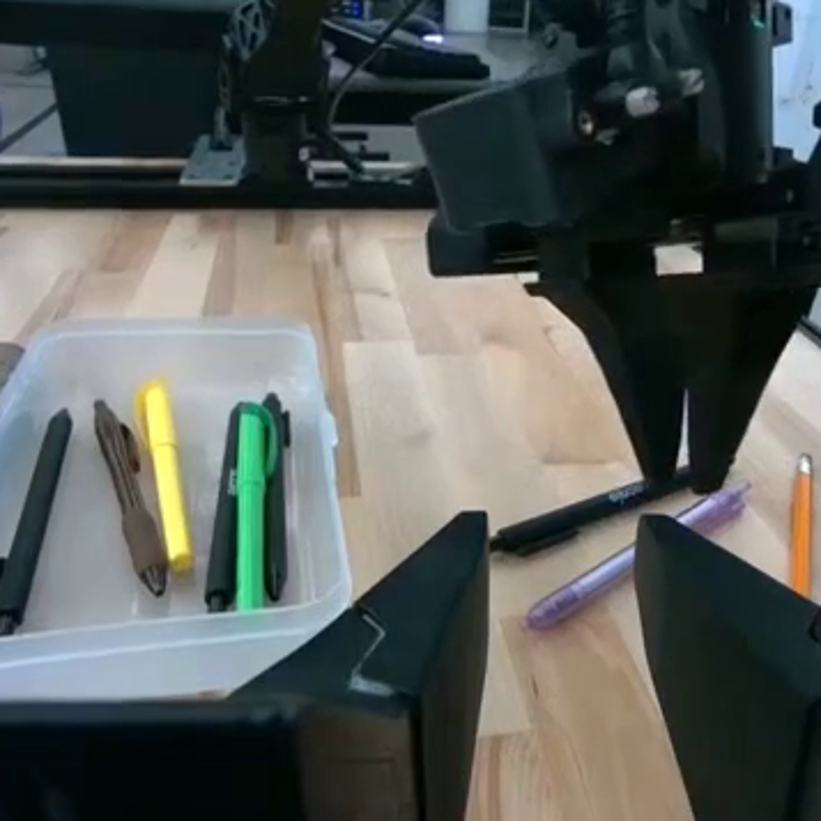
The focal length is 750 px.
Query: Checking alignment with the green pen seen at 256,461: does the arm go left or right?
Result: Left
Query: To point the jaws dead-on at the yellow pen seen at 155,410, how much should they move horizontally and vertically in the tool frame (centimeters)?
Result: 17.2 cm to the left and 6.3 cm down
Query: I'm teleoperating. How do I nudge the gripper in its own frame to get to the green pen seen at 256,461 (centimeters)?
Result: 11.5 cm to the left, 7.4 cm down and 19.8 cm forward
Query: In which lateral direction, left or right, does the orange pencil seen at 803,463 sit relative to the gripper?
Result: Right
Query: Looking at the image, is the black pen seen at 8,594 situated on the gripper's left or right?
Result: Left
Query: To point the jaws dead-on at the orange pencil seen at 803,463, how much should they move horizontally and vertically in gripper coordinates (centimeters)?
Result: 14.5 cm to the right and 9.8 cm down
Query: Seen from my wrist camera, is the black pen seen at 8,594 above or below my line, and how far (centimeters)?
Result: 9.2 cm down
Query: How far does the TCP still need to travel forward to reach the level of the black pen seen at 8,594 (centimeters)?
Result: 12.3 cm
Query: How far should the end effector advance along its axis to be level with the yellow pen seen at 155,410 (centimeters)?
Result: 23.2 cm
